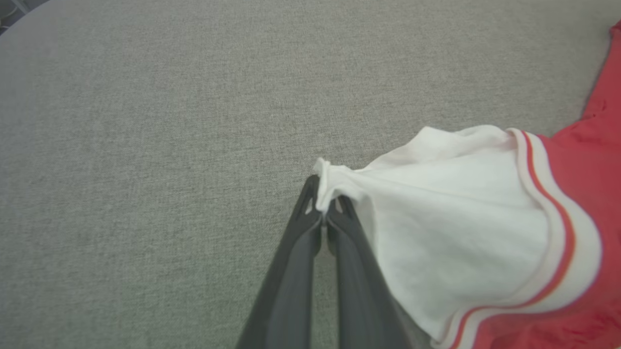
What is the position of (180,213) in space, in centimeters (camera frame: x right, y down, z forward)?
(-6.6, 2.0, 12.5)

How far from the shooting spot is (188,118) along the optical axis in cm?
15.1

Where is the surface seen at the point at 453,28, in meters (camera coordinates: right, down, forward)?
(0.121, -0.124, 0.197)

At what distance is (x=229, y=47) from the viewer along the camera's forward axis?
0.600ft

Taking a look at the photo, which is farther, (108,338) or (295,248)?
(108,338)

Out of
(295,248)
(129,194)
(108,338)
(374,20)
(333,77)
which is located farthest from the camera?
(374,20)

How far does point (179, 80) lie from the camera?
167 millimetres

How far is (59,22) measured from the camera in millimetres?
213

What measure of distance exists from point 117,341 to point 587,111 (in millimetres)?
299

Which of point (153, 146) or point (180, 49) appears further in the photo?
point (180, 49)

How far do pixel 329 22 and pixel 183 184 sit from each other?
6.71 inches

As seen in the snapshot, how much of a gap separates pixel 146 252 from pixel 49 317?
0.160 feet

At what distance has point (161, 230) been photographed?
0.397 feet

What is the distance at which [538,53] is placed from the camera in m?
0.184

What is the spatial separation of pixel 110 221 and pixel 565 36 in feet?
1.202

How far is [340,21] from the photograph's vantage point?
200mm

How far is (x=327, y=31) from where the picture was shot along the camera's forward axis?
192 mm

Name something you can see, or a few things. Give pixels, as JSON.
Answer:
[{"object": "sleeve", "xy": [460, 224]}]
